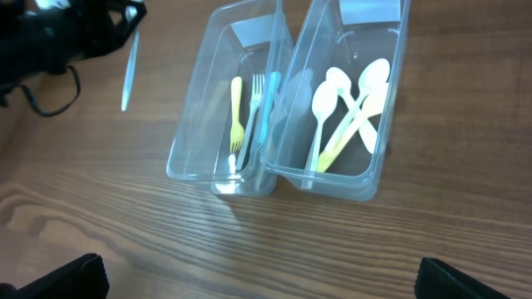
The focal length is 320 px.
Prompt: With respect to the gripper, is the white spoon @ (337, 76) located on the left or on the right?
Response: To line up with the white spoon @ (337, 76), the gripper must shift right.

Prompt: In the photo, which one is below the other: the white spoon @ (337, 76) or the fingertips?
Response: In the photo, the fingertips are below the white spoon @ (337, 76).

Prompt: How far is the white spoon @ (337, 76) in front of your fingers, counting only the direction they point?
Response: In the gripper's forward direction, the gap from the tips to the white spoon @ (337, 76) measures 42.1cm.

